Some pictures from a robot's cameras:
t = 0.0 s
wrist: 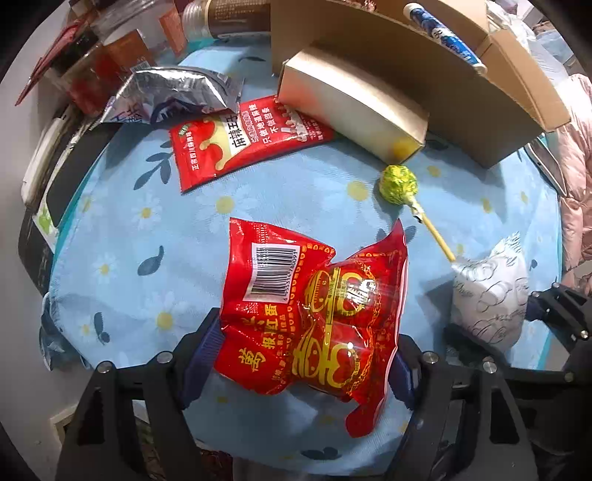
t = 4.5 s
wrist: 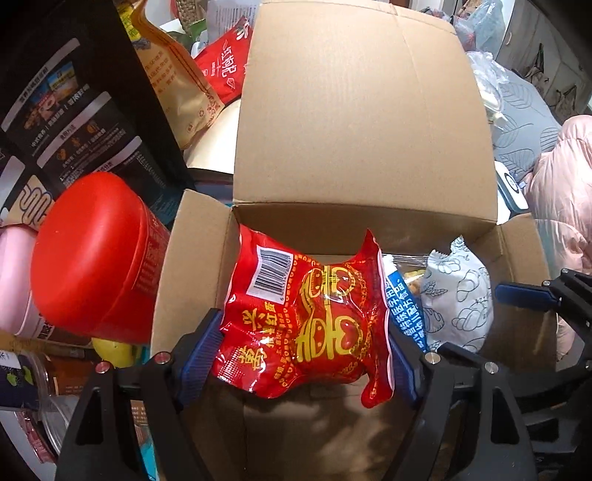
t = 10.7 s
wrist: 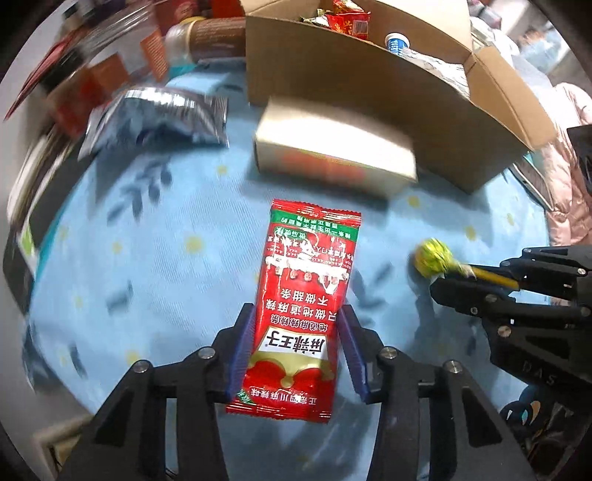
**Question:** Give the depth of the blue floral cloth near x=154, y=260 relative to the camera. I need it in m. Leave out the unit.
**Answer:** 0.123

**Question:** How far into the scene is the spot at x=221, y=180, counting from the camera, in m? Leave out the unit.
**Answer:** 0.142

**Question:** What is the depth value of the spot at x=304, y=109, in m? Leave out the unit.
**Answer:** 0.120

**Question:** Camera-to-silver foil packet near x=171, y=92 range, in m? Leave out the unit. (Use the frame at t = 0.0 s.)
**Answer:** 0.112

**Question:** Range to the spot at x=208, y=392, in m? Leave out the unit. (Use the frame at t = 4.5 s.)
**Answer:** 0.105

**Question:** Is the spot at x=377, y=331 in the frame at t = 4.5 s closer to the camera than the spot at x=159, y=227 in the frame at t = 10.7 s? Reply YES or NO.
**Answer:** YES

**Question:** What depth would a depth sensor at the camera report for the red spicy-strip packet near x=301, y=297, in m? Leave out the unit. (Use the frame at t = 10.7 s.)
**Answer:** 0.120

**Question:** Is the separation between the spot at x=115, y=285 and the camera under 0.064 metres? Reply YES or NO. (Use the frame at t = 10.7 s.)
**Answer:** NO

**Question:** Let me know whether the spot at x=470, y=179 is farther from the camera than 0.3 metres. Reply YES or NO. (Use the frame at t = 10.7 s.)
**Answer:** NO

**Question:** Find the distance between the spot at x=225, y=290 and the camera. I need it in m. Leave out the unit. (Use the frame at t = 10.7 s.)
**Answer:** 0.124

